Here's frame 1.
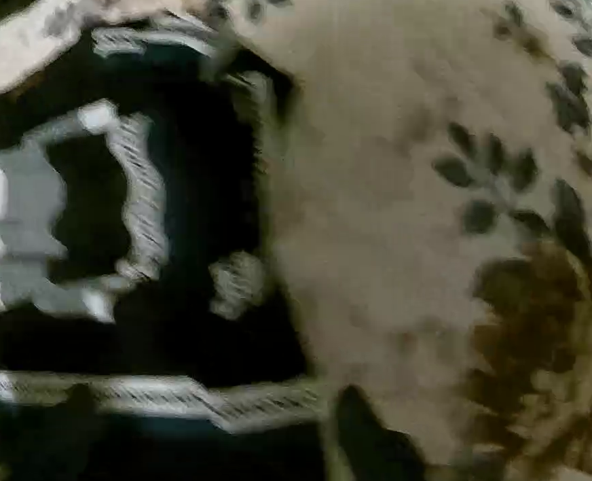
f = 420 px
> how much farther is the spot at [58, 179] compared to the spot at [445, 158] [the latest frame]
0.046 meters
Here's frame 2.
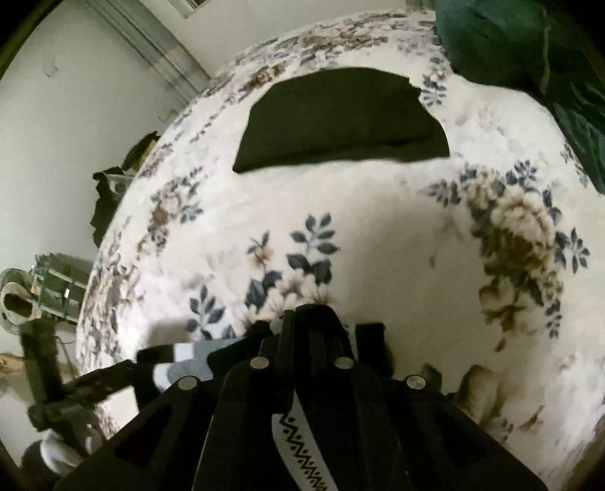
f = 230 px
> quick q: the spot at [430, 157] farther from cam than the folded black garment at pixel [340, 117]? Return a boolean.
false
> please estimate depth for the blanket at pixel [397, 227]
0.210 meters
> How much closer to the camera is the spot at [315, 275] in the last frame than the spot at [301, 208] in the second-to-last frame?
0.051 meters
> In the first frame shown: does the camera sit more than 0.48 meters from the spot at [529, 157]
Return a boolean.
false
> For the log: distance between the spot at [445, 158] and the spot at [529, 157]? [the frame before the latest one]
0.060 meters
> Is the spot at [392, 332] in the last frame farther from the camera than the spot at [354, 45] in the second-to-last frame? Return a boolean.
false
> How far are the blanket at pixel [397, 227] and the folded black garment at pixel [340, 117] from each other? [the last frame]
0.168 meters
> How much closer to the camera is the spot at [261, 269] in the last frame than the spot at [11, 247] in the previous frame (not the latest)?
0.063 meters
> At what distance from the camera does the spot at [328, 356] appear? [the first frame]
0.260 meters
